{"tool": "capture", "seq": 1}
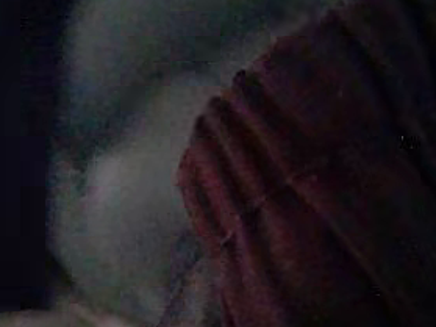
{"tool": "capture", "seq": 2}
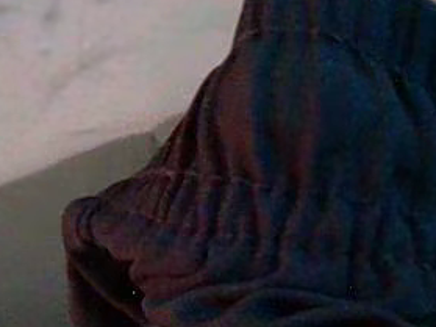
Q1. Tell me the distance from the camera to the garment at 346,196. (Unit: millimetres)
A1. 76

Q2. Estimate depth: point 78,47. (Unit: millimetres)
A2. 951

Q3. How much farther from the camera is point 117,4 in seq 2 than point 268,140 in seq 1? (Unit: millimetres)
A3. 876

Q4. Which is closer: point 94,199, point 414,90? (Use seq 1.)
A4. point 414,90

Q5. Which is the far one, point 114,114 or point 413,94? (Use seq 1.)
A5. point 114,114

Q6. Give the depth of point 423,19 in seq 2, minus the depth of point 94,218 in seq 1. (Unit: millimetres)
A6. -575

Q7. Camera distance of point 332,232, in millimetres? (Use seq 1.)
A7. 59

